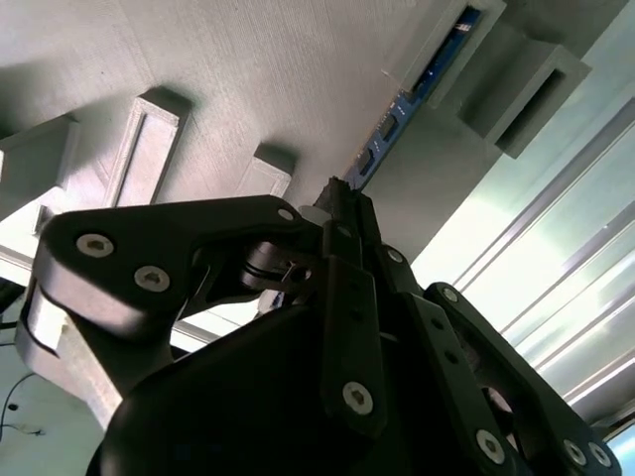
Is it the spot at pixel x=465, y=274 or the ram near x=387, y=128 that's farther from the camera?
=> the spot at pixel x=465, y=274
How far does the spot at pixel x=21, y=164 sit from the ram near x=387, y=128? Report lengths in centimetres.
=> 13.3 cm
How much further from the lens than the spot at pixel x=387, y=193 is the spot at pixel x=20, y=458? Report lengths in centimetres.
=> 137.5 cm
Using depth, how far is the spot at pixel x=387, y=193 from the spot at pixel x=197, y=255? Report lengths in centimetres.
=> 10.2 cm
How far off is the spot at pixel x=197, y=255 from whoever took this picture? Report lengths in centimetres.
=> 9.2 cm
